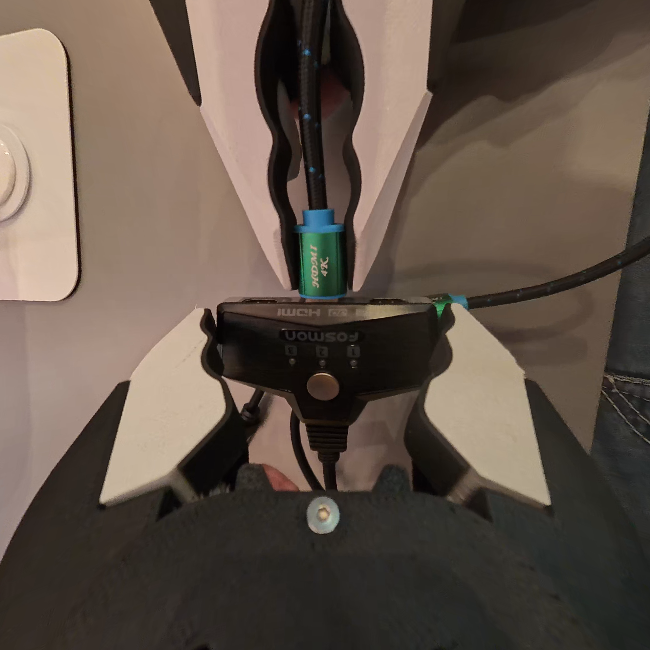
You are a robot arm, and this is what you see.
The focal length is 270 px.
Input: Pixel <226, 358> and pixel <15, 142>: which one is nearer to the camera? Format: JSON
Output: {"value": "pixel <226, 358>"}
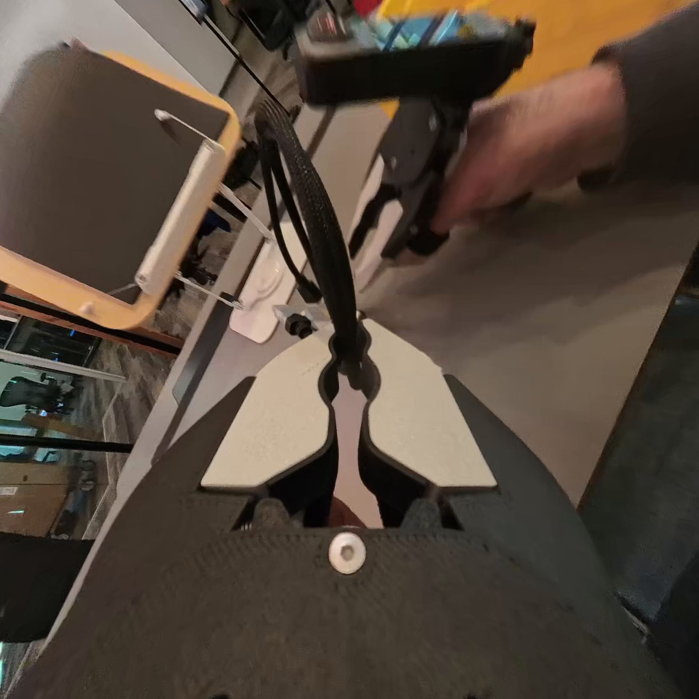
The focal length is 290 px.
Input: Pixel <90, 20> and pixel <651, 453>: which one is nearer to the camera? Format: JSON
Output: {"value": "pixel <651, 453>"}
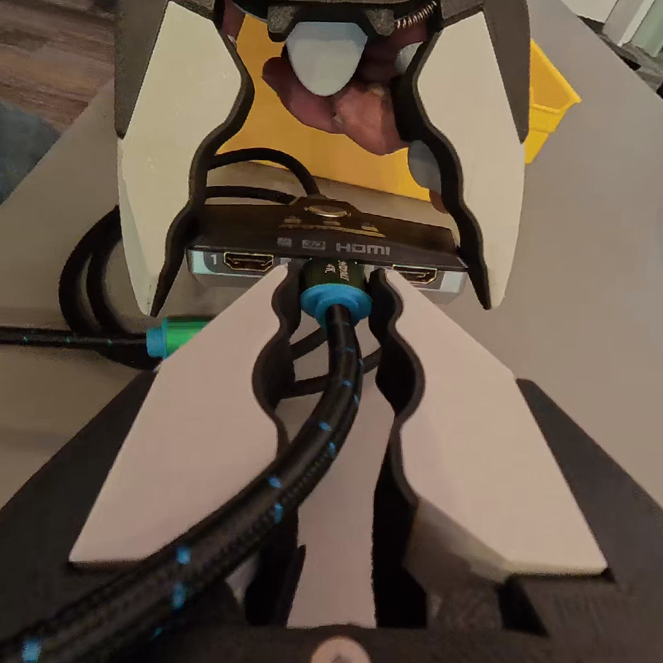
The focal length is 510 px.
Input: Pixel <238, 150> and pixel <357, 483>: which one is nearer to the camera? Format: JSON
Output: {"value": "pixel <357, 483>"}
